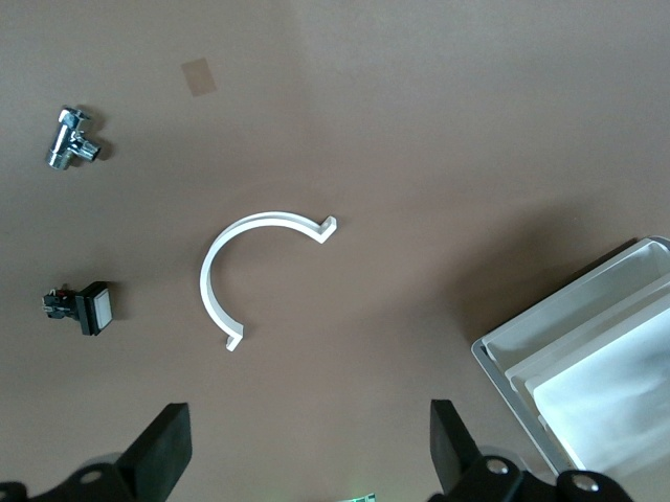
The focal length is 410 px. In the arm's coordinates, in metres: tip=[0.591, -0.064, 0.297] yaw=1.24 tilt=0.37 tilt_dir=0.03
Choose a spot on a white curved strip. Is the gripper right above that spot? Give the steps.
White curved strip: pixel (319, 232)
Spot straight below the gripper: (289, 198)
Gap right in the image ≈ 0.029 m
Gap up in the image ≈ -0.033 m
Image right, in the arm's axes = (cos(yaw), sin(yaw)) = (cos(1.24), sin(1.24)) = (0.325, 0.946)
Image up, in the arm's axes = (-sin(yaw), cos(yaw)) = (-0.946, 0.325)
Move = gap right × image right + gap up × image up = 0.029 × (0.325, 0.946) + (-0.033) × (-0.946, 0.325) = (0.041, 0.017) m
Target = tip + move = (0.591, -0.064) + (0.041, 0.017) = (0.632, -0.047) m
Length of the move = √(0.041² + 0.017²) = 0.044 m
Lined up (within 0.02 m)? 0.044 ≥ 0.02, so no
